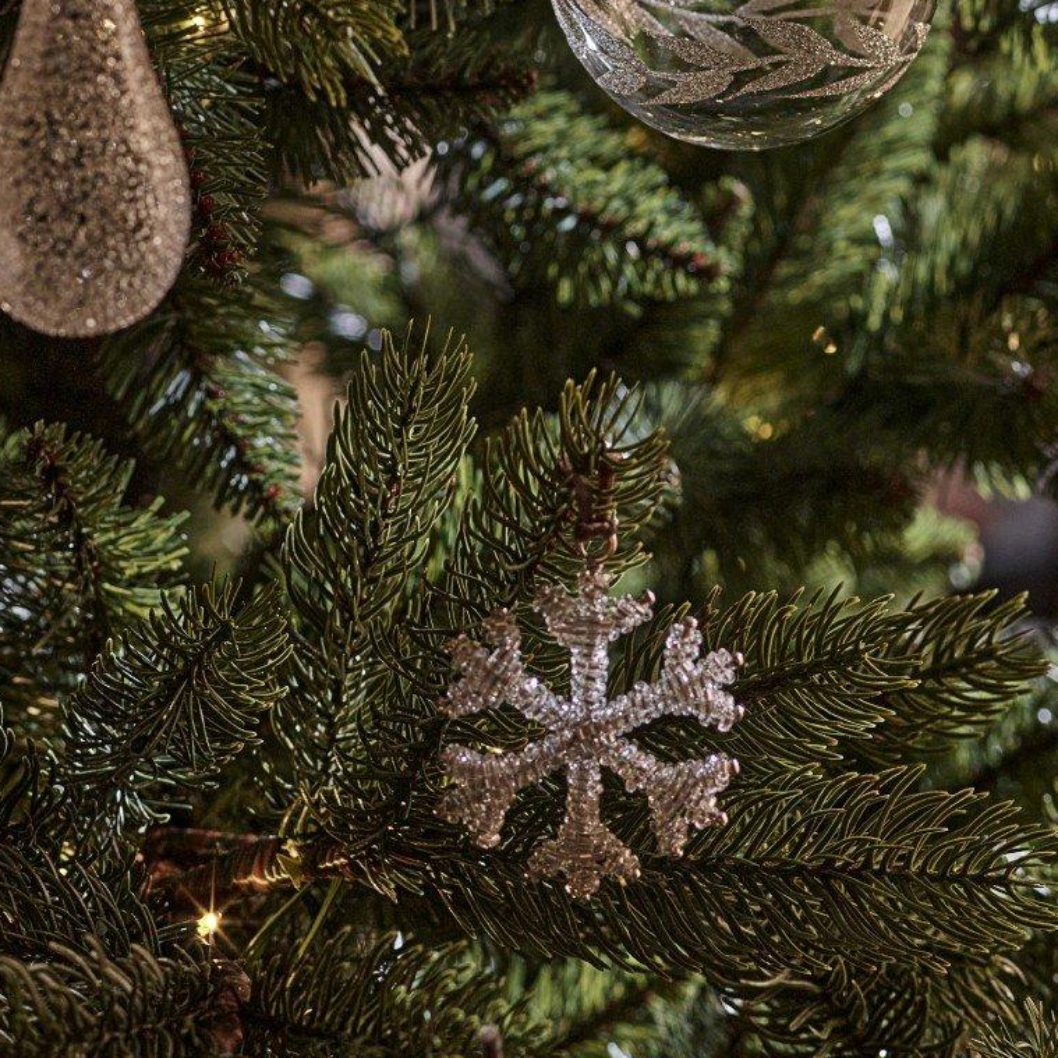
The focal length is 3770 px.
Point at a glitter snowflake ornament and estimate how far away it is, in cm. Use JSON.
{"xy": [587, 732], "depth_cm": 74.4}
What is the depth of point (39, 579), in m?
0.81
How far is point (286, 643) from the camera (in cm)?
77.1
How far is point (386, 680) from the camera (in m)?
0.78
